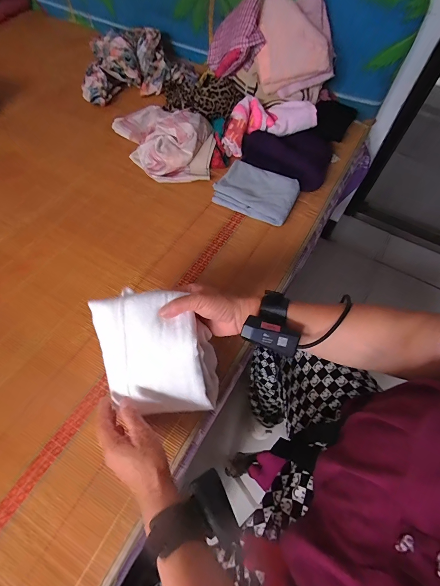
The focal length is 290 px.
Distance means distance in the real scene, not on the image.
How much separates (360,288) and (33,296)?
4.761 feet

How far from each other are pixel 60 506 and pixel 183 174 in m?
0.69

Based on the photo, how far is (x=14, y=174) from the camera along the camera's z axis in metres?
0.72

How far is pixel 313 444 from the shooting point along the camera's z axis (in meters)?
0.39

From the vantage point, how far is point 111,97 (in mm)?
885

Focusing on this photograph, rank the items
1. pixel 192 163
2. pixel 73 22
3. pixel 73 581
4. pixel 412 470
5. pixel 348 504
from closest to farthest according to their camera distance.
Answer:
pixel 412 470 < pixel 348 504 < pixel 73 581 < pixel 192 163 < pixel 73 22

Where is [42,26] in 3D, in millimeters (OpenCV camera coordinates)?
(-724, -1089, 1188)

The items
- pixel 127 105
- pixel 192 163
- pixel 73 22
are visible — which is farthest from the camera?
pixel 73 22

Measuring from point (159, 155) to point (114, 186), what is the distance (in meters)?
0.14

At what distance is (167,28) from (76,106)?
426 mm

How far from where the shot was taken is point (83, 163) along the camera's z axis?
29.52 inches

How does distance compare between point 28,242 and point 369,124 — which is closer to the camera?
point 28,242

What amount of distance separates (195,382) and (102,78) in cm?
95.7

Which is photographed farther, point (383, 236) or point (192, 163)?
point (383, 236)

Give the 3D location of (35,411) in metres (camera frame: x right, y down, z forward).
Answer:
(-0.296, 0.191, 0.468)

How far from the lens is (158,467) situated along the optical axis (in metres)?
0.34

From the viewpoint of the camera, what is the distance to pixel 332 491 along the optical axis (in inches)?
10.11

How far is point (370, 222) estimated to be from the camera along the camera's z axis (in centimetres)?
144.9

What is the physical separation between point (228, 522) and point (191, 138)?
2.423 ft

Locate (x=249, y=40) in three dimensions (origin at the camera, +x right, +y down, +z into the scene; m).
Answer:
(0.070, -0.598, 0.688)

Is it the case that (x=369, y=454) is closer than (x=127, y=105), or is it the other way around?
(x=369, y=454)

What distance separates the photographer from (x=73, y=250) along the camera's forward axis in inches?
24.08

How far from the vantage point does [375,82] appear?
0.91 m
